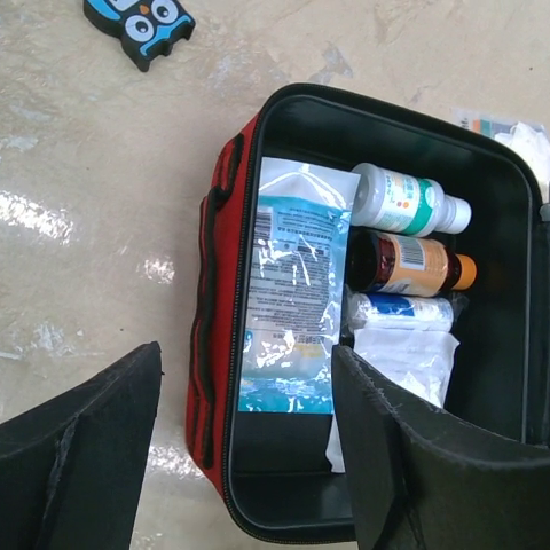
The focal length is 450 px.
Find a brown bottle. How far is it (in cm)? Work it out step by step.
Position in the image: (393, 264)
Opposite edges: (409, 295), (413, 238)
Size in pixels = √((413 − 409)² + (295 − 238)²) = 57 px
Actual size ≈ 4.2 cm
Depth = focal length × actual size ÷ size in pixels = 450 × 4.2 ÷ 57 = 33.2 cm
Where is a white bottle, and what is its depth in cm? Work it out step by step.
Position in the image: (395, 203)
Opposite edges: (404, 233), (415, 178)
Size in pixels = √((415 − 404)² + (233 − 178)²) = 56 px
Actual size ≈ 4.0 cm
Depth = focal length × actual size ÷ size in pixels = 450 × 4.0 ÷ 56 = 32.1 cm
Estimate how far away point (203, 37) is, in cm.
32.2
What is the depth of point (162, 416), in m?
0.296
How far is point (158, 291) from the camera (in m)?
0.300
